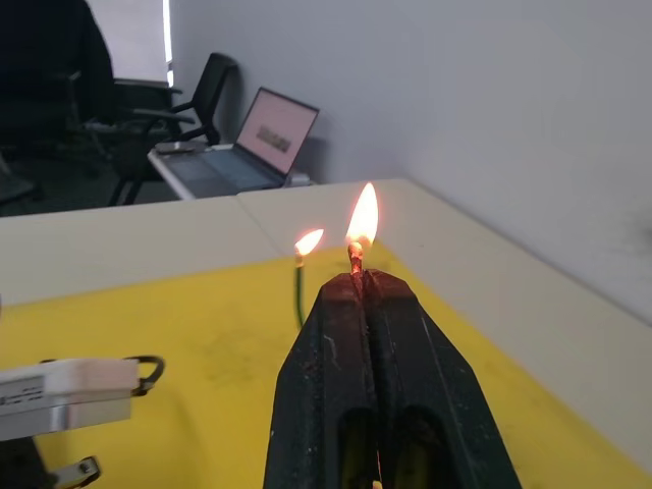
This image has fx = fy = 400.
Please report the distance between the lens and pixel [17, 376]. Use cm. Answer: 15.7
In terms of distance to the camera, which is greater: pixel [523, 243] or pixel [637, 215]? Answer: pixel [523, 243]
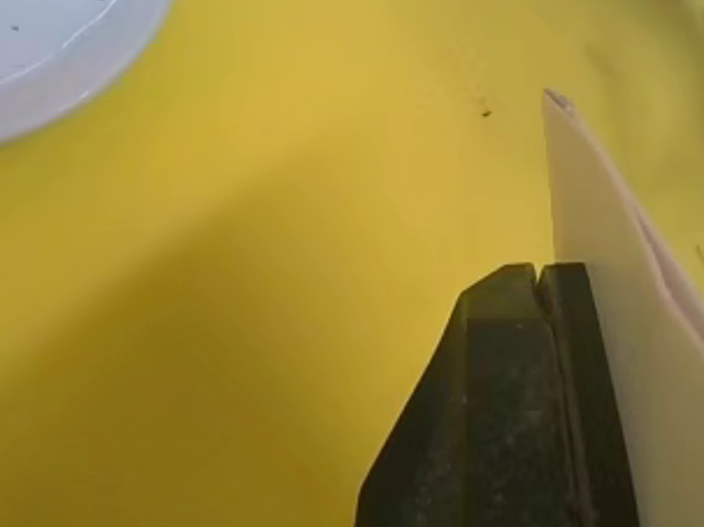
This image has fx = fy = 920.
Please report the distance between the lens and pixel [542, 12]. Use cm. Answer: 23.6
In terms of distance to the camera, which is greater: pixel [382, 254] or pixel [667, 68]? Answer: pixel [667, 68]
